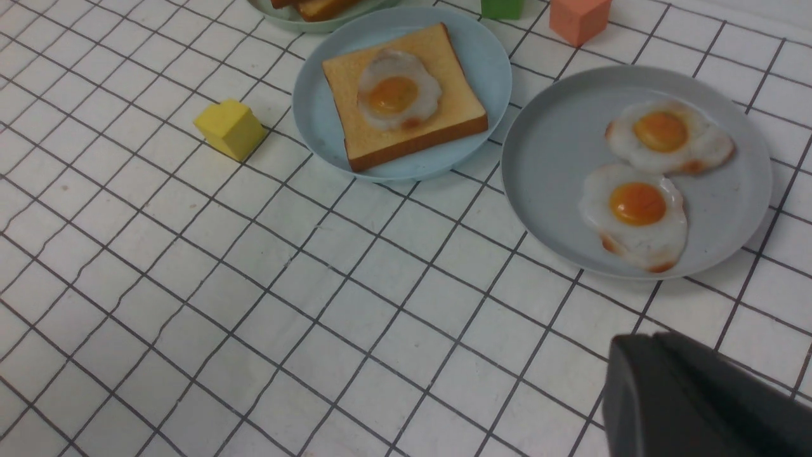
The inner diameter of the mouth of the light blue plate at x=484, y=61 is 17.4 cm.
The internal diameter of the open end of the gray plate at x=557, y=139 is 17.6 cm.
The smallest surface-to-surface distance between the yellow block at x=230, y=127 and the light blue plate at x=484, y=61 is 2.9 cm.
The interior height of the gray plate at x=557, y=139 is 1.4 cm.
